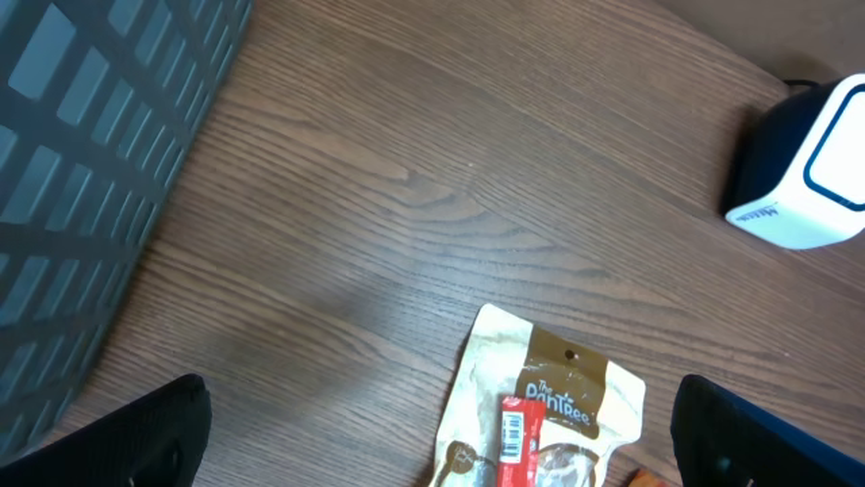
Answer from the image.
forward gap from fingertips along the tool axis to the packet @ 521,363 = 18 centimetres
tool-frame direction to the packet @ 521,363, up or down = down
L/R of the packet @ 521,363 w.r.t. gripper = right
